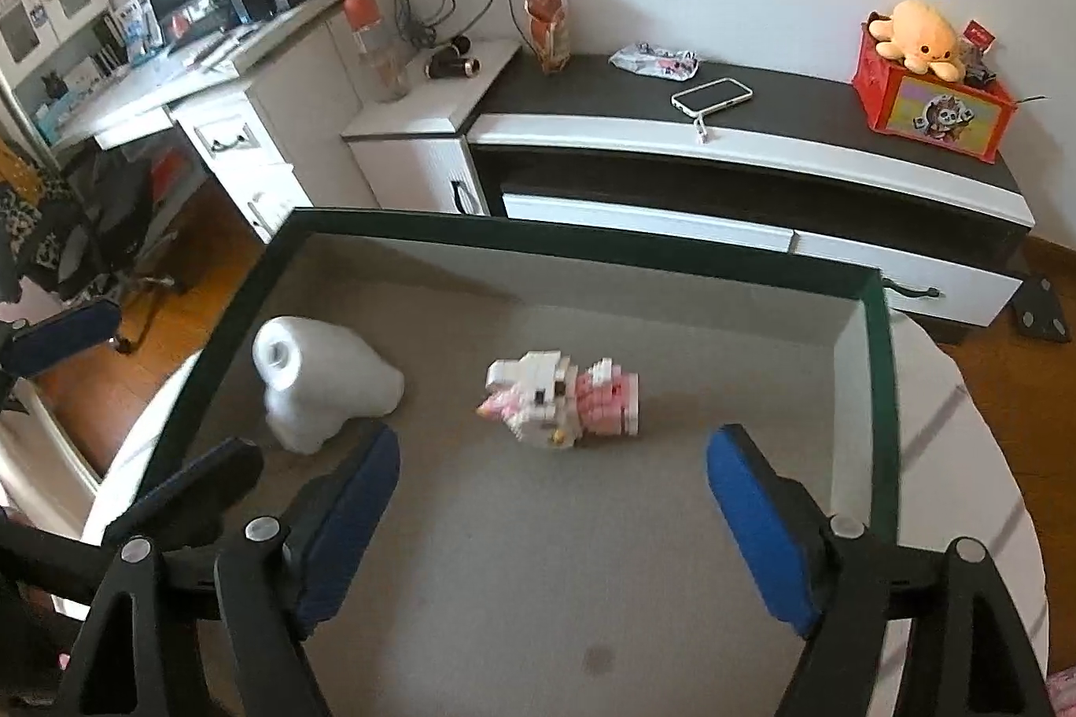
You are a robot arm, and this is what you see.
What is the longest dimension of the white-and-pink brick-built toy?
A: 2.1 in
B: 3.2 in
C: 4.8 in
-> A
